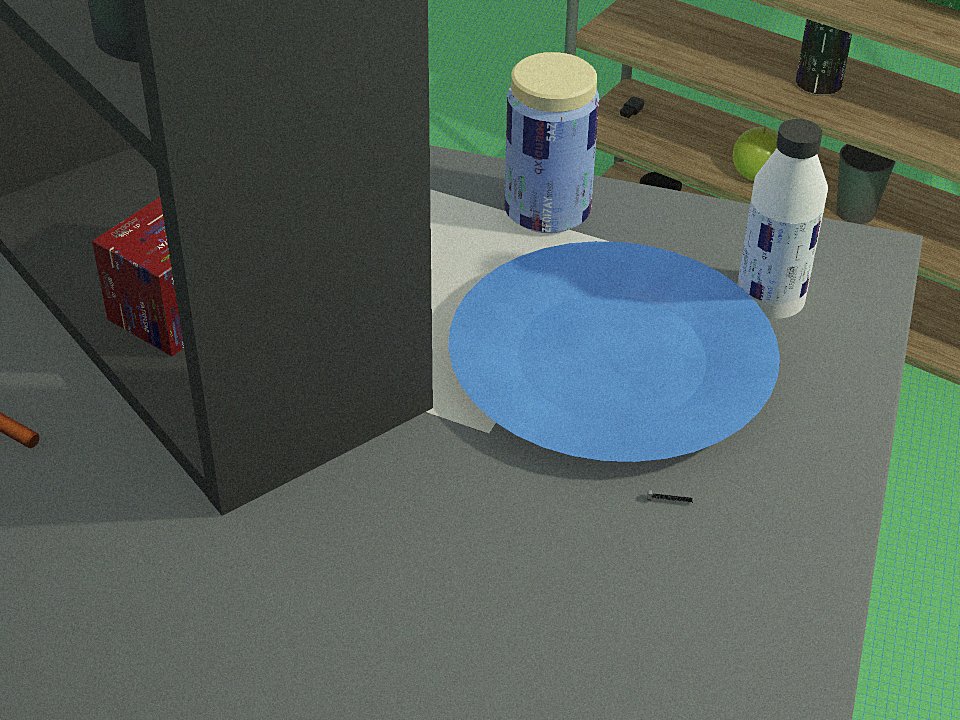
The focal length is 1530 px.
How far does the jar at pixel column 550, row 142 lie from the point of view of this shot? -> 114.9 cm
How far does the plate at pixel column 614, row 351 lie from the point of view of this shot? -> 110.5 cm
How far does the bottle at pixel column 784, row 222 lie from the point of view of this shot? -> 108.2 cm
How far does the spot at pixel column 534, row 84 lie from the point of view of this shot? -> 113.7 cm
